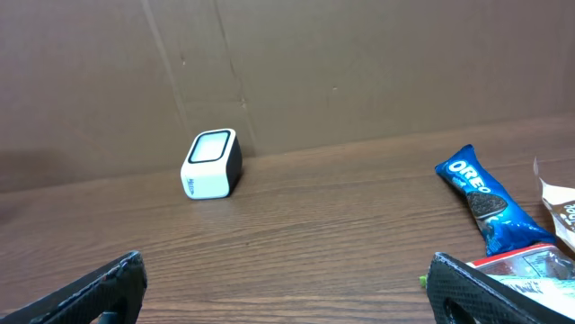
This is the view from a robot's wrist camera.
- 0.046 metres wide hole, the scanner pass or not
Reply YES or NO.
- NO
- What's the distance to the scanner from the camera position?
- about 0.521 metres
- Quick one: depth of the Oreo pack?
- about 0.322 metres
